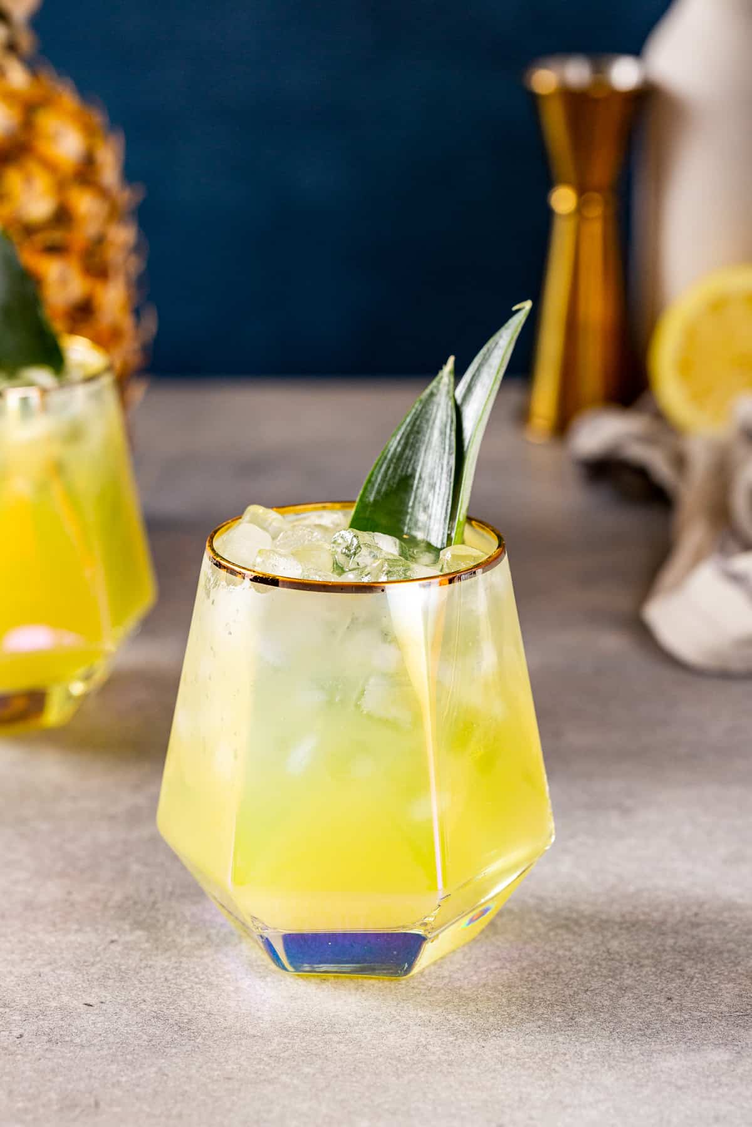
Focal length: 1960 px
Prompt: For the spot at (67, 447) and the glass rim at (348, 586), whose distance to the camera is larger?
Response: The spot at (67, 447).

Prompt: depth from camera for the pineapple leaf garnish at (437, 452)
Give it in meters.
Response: 0.482 m.

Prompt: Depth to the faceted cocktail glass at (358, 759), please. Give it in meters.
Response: 0.452 m.

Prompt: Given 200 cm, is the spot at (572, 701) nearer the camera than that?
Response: Yes.

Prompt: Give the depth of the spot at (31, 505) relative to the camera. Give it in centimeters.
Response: 60.3 cm.

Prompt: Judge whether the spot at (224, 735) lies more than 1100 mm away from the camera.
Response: No.

